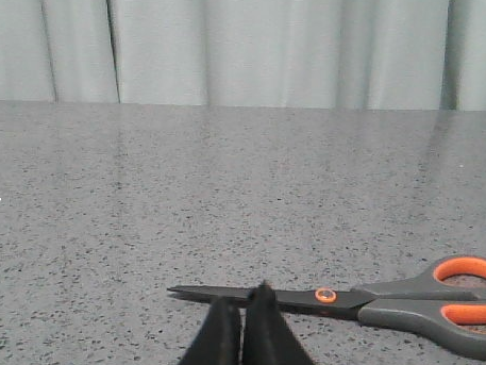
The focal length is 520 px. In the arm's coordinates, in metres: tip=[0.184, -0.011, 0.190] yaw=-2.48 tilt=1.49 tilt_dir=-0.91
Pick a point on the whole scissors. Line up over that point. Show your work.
Whole scissors: at (403, 303)
Going straight down, the gripper lands: below the image
Gap right in the image ≈ 0.085 m
Gap up in the image ≈ 0.120 m
Image right, in the arm's axes = (cos(yaw), sin(yaw)) = (cos(-2.48), sin(-2.48)) = (-0.789, -0.614)
Image up, in the arm's axes = (-sin(yaw), cos(yaw)) = (0.614, -0.789)
Move = gap right × image right + gap up × image up = 0.085 × (-0.789, -0.614) + 0.120 × (0.614, -0.789) = (0.007, -0.147) m
New position = tip + move = (0.184, -0.011) + (0.007, -0.147) = (0.191, -0.158) m
Distance to move = √(0.007² + (-0.147)²) = 0.147 m
Already lined up (within 0.02 m)? 0.147 ≥ 0.02, so no
